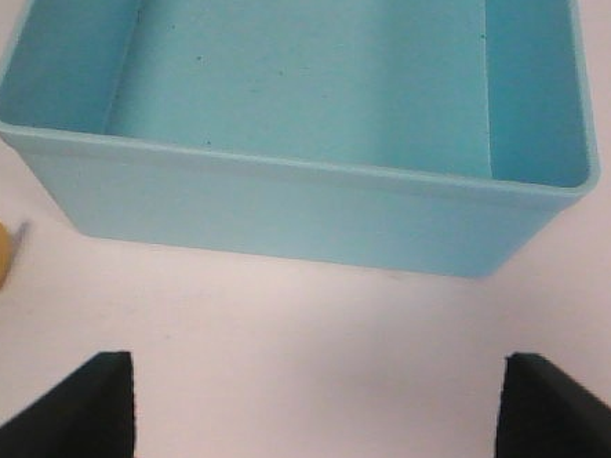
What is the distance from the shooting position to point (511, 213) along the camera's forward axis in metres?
0.28

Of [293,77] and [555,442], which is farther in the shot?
[293,77]

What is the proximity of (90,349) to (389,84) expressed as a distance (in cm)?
22.3

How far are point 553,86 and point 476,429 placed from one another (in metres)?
0.16

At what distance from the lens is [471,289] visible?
13.76 inches

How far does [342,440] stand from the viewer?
12.23 inches

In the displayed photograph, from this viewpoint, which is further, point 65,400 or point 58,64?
point 58,64

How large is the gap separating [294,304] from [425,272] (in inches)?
2.73

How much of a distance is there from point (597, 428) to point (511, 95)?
0.990 feet

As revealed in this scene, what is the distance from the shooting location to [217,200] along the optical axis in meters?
0.29

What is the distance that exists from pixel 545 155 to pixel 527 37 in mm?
81

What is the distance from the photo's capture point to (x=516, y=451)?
0.356 ft

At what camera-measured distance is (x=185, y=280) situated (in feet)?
1.12

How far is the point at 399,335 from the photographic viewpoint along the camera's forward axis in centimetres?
33.5

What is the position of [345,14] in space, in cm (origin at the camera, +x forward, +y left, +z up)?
(42.7, -2.5, 13.4)

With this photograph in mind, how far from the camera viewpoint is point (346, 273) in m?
0.35

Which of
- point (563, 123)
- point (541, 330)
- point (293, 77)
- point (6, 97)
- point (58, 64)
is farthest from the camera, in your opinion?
point (293, 77)

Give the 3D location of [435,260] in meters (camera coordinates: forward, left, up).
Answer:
(0.331, -0.063, -0.015)

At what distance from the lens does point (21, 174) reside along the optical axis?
366 millimetres

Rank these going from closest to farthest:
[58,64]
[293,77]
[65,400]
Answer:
[65,400], [58,64], [293,77]

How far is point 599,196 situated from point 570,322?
0.267 ft

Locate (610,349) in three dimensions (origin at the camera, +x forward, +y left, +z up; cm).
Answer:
(34.0, -15.3, -6.1)

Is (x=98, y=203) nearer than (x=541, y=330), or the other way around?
(x=98, y=203)
